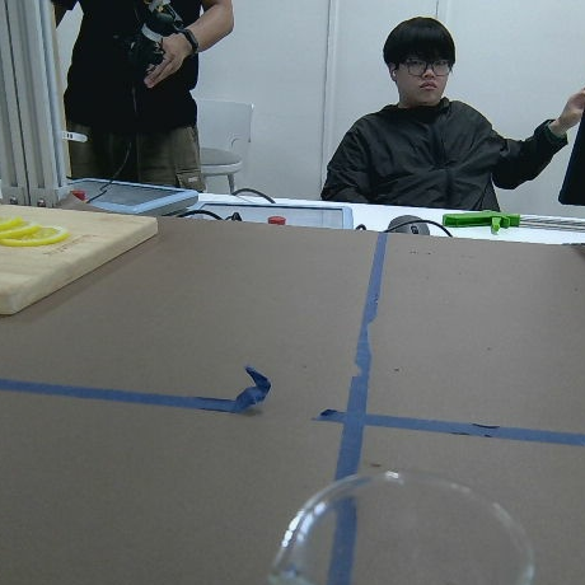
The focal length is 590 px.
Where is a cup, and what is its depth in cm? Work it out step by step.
Pixel: (385, 541)
Opposite edges: (282, 541), (527, 541)
Size in pixels = 527 - 282 = 245 px
Real size ≈ 9.1 cm
Depth = focal length · real size / size in pixels = 590 · 9.1 / 245 = 21.9 cm
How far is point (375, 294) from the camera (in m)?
0.475
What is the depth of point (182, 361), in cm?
34.5
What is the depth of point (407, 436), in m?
0.284
